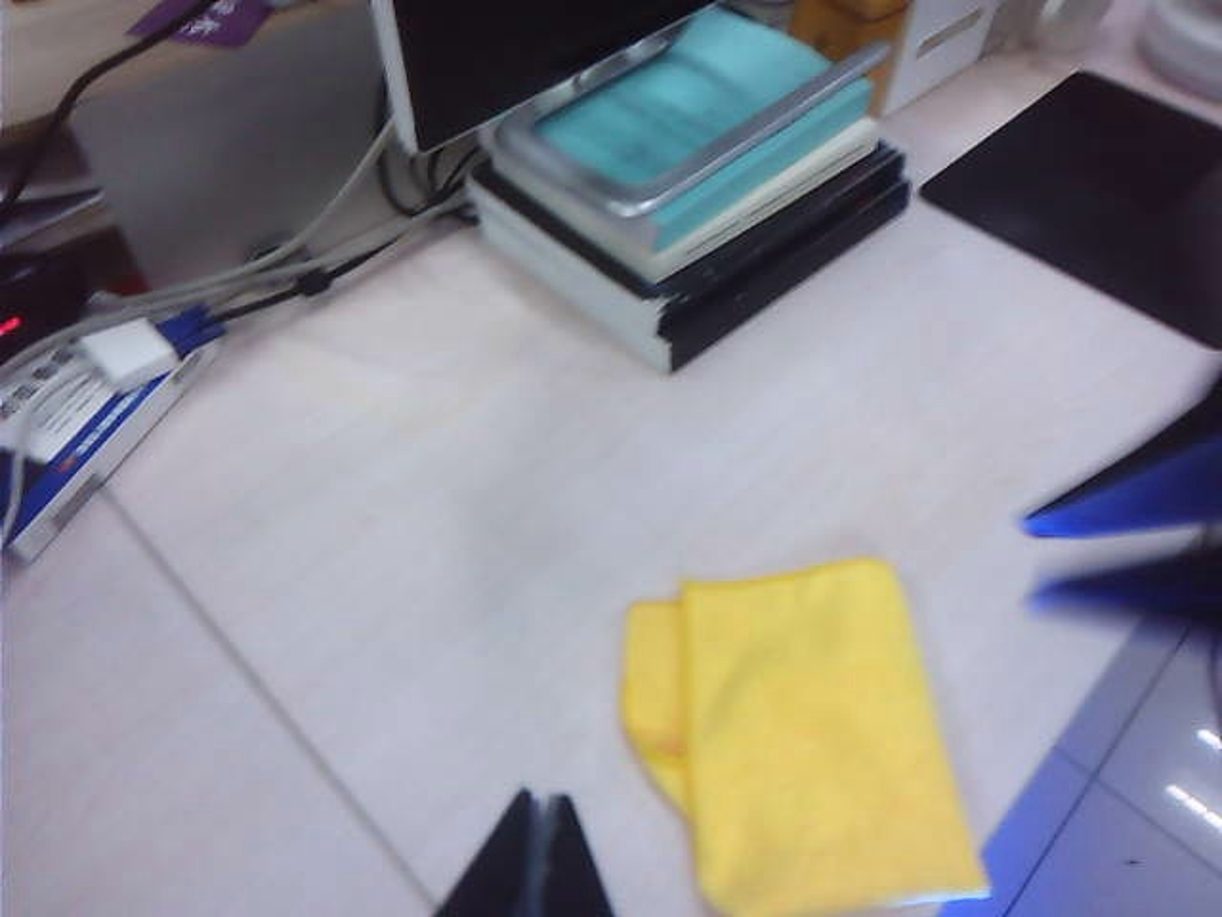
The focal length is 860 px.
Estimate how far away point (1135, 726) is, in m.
1.24
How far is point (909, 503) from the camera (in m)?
0.55
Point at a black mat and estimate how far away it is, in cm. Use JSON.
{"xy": [1087, 191], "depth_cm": 76.1}
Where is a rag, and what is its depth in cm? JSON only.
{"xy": [802, 734], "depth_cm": 43.6}
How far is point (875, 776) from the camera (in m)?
0.42
